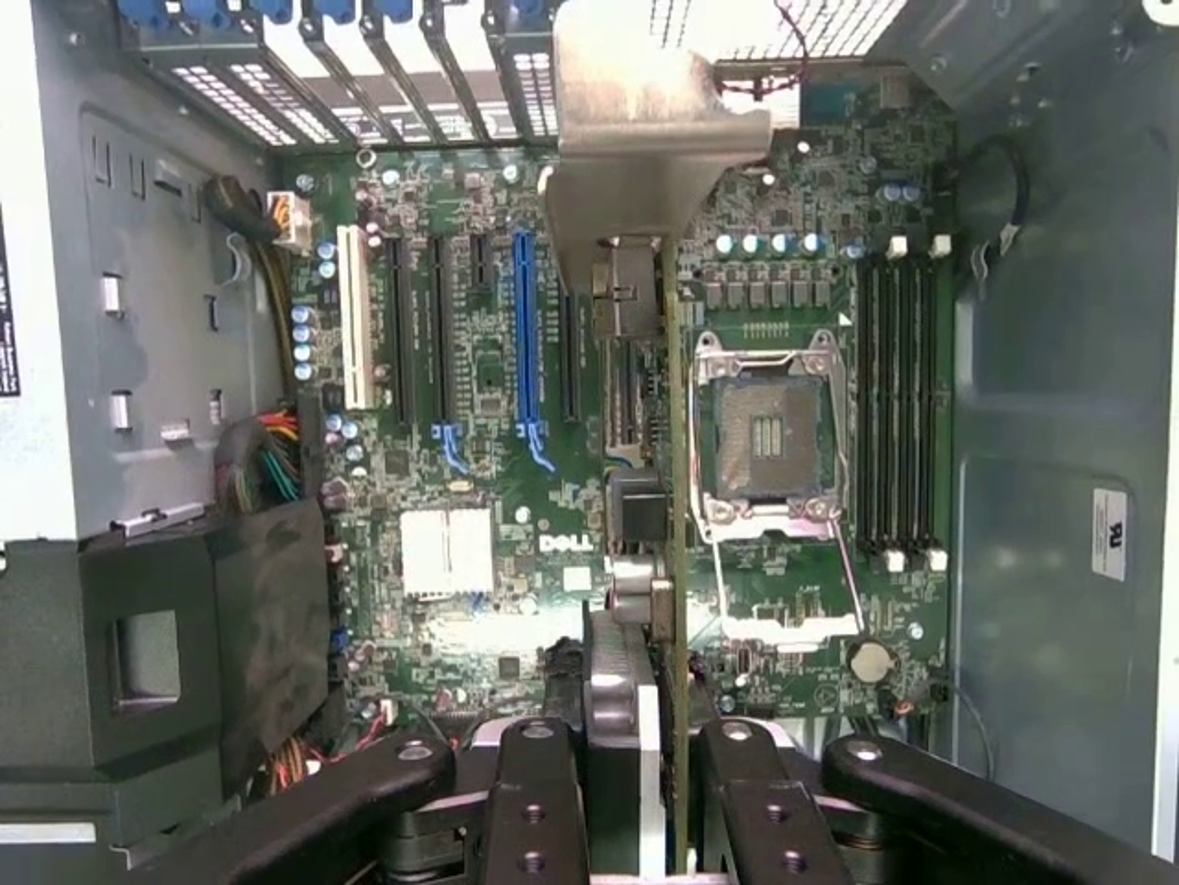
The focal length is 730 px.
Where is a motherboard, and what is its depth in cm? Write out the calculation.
Location: (463, 555)
Endpoints: (325, 425), (949, 395)
Size in the image = √((949 - 325)² + (425 - 395)²) = 625 px
Actual size ≈ 30.3 cm
Depth = focal length × actual size / size in the image = 730 × 30.3 / 625 = 35.4 cm
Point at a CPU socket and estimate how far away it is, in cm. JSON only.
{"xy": [765, 434], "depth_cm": 35.3}
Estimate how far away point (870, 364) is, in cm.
34.9
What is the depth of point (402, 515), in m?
0.35
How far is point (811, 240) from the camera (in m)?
0.34
